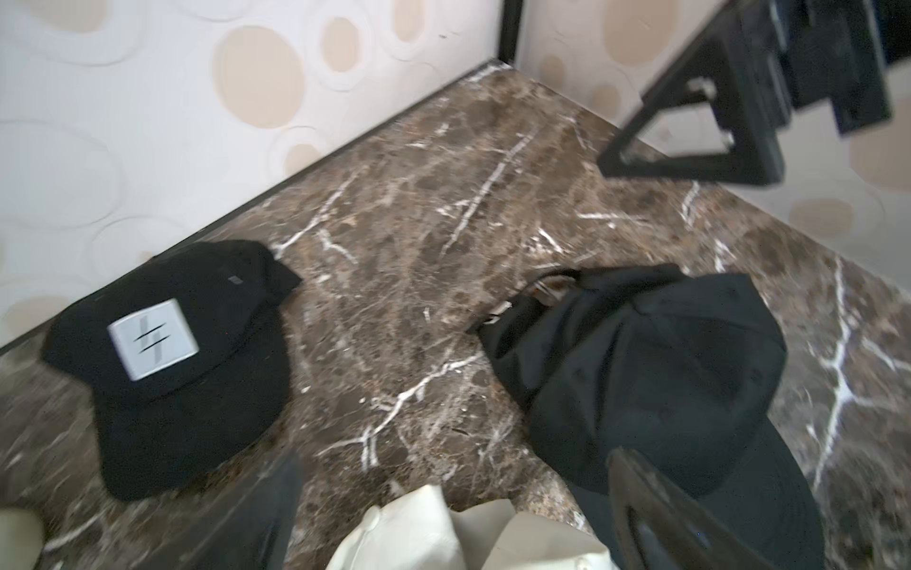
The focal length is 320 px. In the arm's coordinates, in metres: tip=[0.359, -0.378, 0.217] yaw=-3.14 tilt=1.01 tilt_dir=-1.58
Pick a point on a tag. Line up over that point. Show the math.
Tag: pixel (153, 339)
Going straight down, the gripper lands at: (449, 480)
Gap right in the image ≈ -0.252 m
Gap up in the image ≈ 0.096 m
Image right, in the arm's axes = (cos(yaw), sin(yaw)) = (cos(-3.14), sin(-3.14)) = (-1.000, -0.002)
Image up, in the arm's axes = (-sin(yaw), cos(yaw)) = (0.002, -1.000)
Move = gap right · image right + gap up · image up = -0.252 · (-1.000, -0.002) + 0.096 · (0.002, -1.000) = (0.252, -0.095) m
Goal = tip + move = (0.359, -0.378) + (0.252, -0.095) = (0.611, -0.473) m
Length of the move = √(0.252² + (-0.095)²) = 0.269 m
Lined up before the move (within 0.02 m)? 0.269 ≥ 0.02, so no
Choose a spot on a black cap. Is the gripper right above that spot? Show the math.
Black cap: pixel (646, 366)
Going straight down, the gripper lands at: (449, 480)
Gap right in the image ≈ 0.133 m
Gap up in the image ≈ 0.060 m
Image right, in the arm's axes = (cos(yaw), sin(yaw)) = (cos(-3.14), sin(-3.14)) = (-1.000, -0.002)
Image up, in the arm's axes = (-sin(yaw), cos(yaw)) = (0.002, -1.000)
Move = gap right · image right + gap up · image up = 0.133 · (-1.000, -0.002) + 0.060 · (0.002, -1.000) = (-0.133, -0.060) m
Goal = tip + move = (0.359, -0.378) + (-0.133, -0.060) = (0.226, -0.438) m
Length of the move = √((-0.133)² + (-0.060)²) = 0.146 m
Lined up (within 0.02 m)? 0.146 ≥ 0.02, so no
